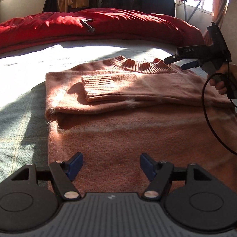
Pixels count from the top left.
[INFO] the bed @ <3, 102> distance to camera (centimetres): 21.1
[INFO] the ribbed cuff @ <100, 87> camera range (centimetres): 23.7
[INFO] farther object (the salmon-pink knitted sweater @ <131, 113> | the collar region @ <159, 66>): collar region
